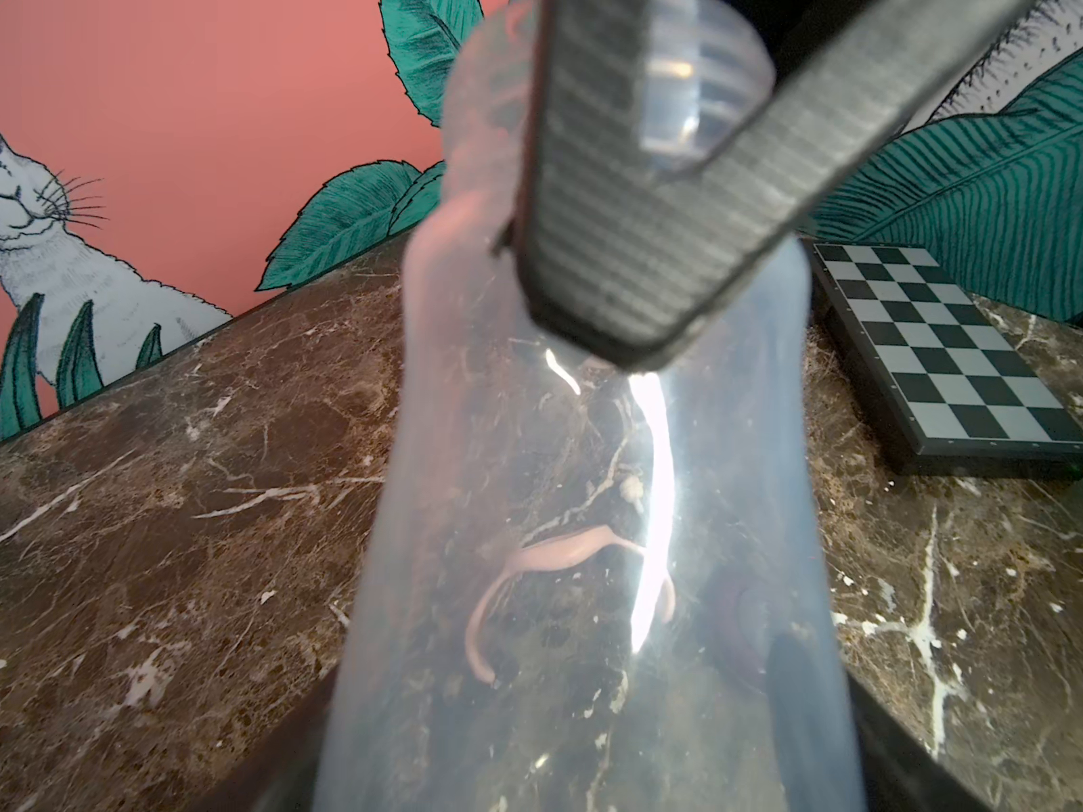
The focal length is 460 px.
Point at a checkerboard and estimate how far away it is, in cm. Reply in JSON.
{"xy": [947, 387], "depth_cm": 37.9}
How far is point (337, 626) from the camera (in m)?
0.273
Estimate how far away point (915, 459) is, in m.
0.345
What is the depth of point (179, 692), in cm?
24.9
